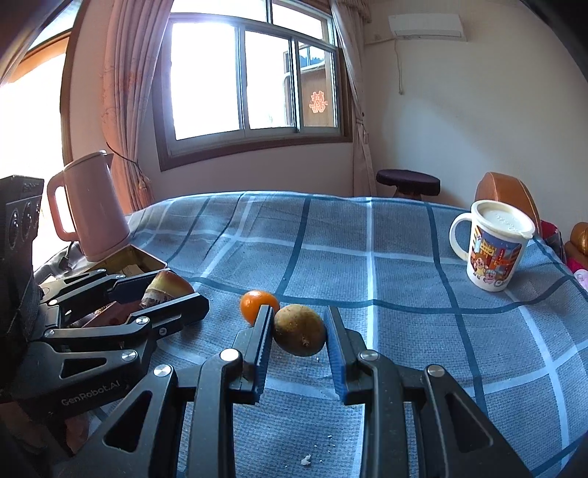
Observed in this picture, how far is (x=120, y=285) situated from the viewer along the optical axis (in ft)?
0.408

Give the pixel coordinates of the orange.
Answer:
(256, 300)

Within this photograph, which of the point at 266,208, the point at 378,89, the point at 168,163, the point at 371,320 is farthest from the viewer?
the point at 378,89

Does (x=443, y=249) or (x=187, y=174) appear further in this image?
(x=187, y=174)

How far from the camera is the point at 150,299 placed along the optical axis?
119 millimetres

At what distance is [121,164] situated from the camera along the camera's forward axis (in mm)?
750

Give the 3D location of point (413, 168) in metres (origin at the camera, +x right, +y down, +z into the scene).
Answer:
(1.211, -0.876, 1.988)

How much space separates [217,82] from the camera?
1.067 m

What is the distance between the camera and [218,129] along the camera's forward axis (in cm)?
122.7

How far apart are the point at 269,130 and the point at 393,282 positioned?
1550 millimetres

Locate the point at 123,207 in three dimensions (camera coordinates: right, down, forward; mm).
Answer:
(-845, -224, 845)

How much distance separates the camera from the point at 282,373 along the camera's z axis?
161 millimetres

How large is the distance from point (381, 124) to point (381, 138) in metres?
0.156

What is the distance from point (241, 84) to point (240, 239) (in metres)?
1.391

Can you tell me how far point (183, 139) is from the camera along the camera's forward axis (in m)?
1.043

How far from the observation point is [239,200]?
400 mm

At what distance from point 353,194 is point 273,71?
4.839 feet
